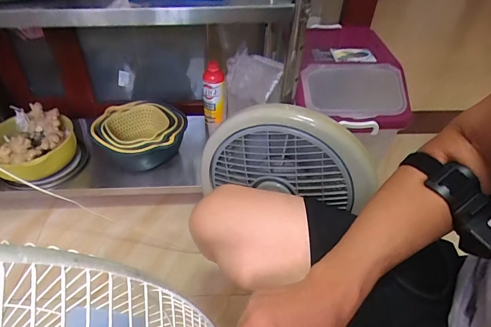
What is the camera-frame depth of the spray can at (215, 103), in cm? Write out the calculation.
Opposite edges: (210, 60), (210, 135)
Actual size across the view ≈ 22.4 cm
Size in the image = 135 − 60 = 75 px
Focal length ≈ 340 px
Depth = focal length × actual size ÷ size in the image = 340 × 22.4 ÷ 75 = 101.5 cm
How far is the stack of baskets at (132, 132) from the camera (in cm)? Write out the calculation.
Opposite edges: (89, 128), (186, 128)
Actual size across the view ≈ 26.6 cm
Size in the image = 186 − 89 = 97 px
Depth = focal length × actual size ÷ size in the image = 340 × 26.6 ÷ 97 = 93.2 cm
